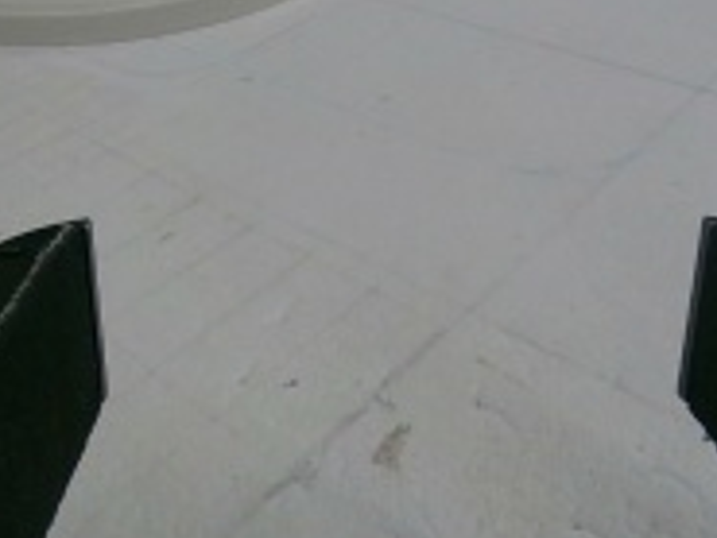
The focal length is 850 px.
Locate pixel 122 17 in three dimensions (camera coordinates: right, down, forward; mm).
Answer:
(-85, -90, 294)

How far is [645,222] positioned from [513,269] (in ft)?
0.12

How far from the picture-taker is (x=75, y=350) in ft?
0.30

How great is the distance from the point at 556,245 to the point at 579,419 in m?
0.05

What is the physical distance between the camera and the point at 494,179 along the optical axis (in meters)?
0.22

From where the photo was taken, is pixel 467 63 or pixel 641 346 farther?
pixel 467 63

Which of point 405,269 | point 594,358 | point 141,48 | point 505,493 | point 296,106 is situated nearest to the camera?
point 505,493

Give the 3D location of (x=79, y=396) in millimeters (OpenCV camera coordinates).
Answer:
(-32, 14, 94)

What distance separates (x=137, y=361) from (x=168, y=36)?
0.543ft

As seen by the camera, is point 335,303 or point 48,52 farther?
point 48,52

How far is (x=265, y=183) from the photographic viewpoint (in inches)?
8.83

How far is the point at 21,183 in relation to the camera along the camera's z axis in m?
0.23

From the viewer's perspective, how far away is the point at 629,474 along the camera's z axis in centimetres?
15.0

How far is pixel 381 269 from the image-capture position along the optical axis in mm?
195

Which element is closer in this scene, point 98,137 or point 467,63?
point 98,137

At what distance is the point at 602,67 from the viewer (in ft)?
0.89

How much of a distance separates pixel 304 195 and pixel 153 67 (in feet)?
0.32

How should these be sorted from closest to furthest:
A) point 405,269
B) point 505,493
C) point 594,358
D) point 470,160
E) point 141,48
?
1. point 505,493
2. point 594,358
3. point 405,269
4. point 470,160
5. point 141,48

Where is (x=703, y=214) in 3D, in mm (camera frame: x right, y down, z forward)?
(83, -13, 210)

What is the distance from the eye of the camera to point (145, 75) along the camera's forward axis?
0.28 metres

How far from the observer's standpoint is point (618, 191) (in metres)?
0.22

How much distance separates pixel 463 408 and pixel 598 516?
3.1 centimetres

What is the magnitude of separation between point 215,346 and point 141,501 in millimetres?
39
